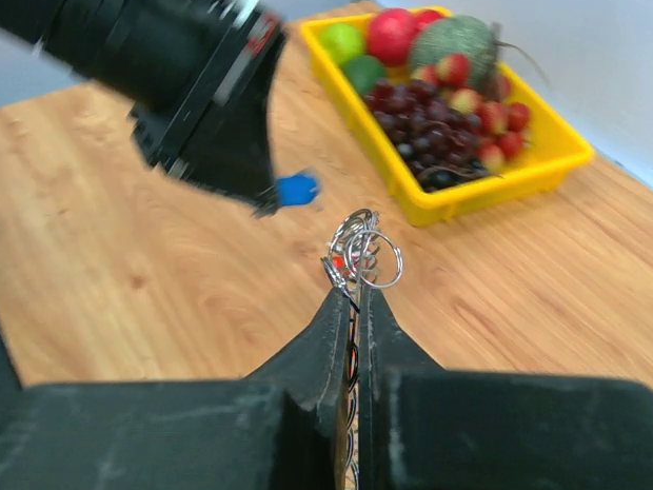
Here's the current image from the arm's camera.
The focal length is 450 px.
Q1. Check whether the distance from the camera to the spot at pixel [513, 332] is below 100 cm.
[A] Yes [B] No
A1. [A] Yes

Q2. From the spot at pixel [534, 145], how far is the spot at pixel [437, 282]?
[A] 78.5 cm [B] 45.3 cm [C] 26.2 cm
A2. [C] 26.2 cm

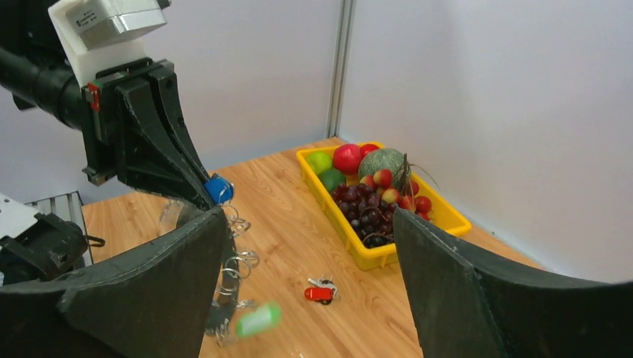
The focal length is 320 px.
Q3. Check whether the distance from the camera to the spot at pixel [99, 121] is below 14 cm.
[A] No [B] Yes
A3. [A] No

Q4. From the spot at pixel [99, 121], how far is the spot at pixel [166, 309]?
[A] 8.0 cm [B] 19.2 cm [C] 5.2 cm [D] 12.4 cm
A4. [B] 19.2 cm

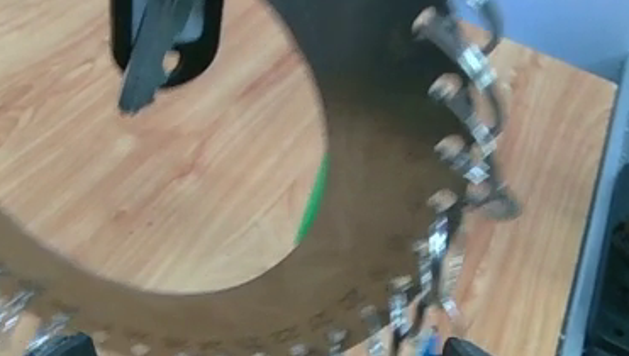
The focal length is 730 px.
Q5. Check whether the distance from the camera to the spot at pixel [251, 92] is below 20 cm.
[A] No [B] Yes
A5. [A] No

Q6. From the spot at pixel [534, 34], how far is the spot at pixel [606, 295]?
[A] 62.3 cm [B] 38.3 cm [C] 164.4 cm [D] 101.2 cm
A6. [B] 38.3 cm

